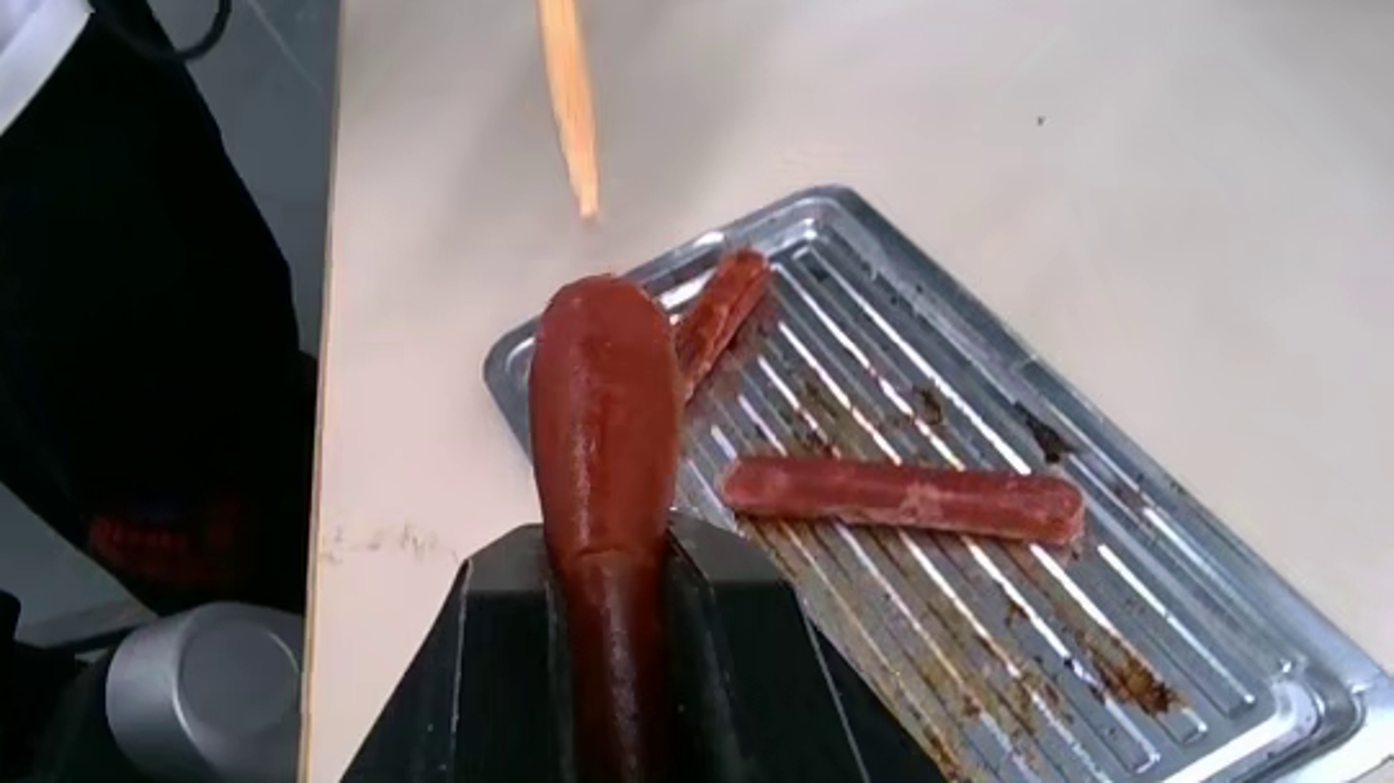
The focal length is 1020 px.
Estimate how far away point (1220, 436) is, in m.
0.26
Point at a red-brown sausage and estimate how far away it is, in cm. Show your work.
Location: (864, 493)
Endpoints: (723, 479), (1082, 512)
Apparent size = sqrt((1082 - 723)**2 + (512 - 479)**2) = 361 px
True size ~ 8.8 cm
Distance = focal length * true size / apparent size = 1020 * 8.8 / 361 = 24.9 cm
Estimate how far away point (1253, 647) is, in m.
0.23
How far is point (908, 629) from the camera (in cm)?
25.5
